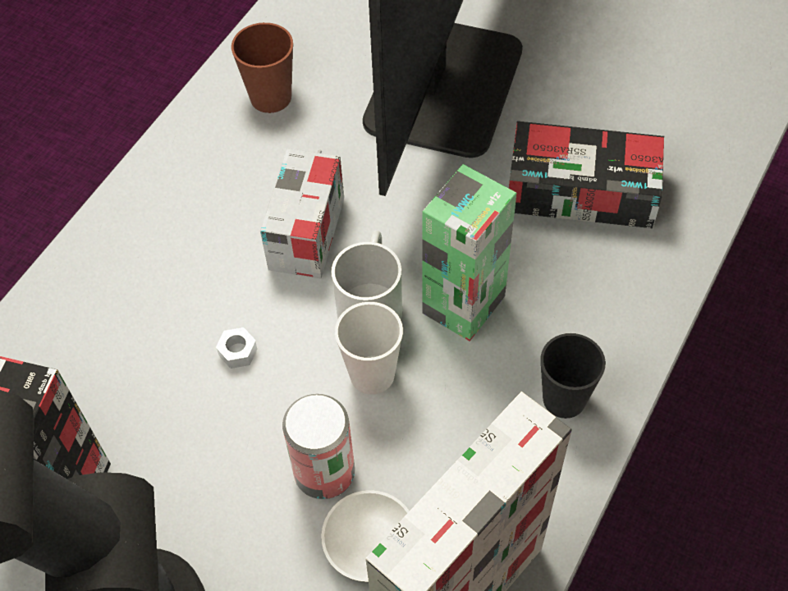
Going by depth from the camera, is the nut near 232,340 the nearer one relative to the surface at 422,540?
no
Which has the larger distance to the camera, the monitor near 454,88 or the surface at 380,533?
the monitor near 454,88
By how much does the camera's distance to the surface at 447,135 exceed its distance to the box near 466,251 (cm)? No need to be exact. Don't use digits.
thirty centimetres
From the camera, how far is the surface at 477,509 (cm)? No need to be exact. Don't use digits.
ninety centimetres
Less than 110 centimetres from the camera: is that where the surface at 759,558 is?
no
